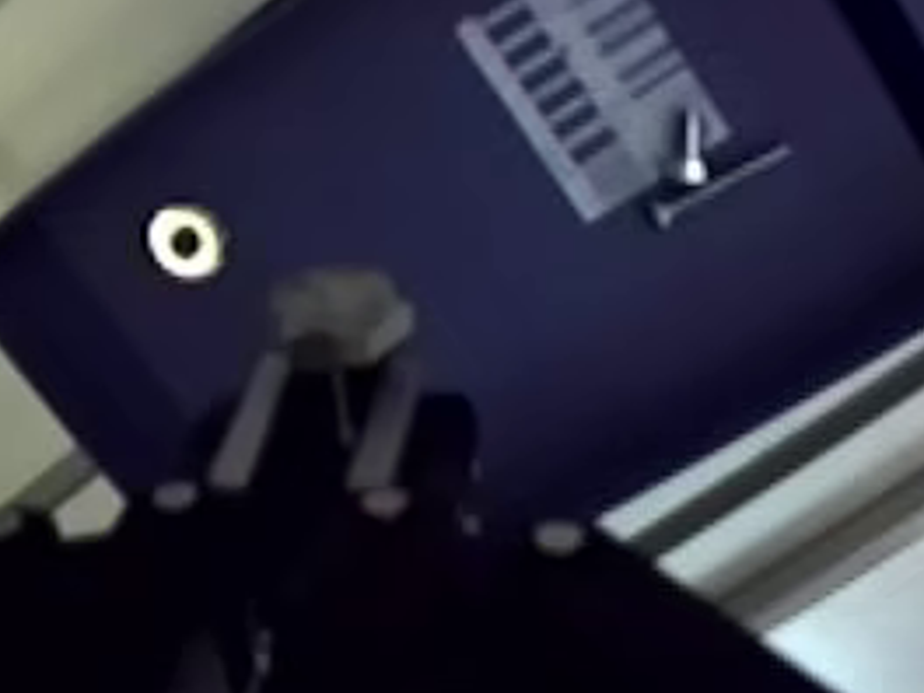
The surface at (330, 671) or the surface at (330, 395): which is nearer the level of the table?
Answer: It's the surface at (330, 395).
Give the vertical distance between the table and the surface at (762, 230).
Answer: Its height is 0.0 centimetres.
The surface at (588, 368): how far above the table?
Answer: It's 0.0 centimetres up.
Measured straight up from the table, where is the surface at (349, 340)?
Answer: Its height is 12.3 centimetres.
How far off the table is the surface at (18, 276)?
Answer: Its height is 1.7 centimetres.
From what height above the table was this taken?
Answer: The camera is at 27.6 centimetres.
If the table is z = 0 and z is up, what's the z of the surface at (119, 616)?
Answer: Its height is 18.1 centimetres.
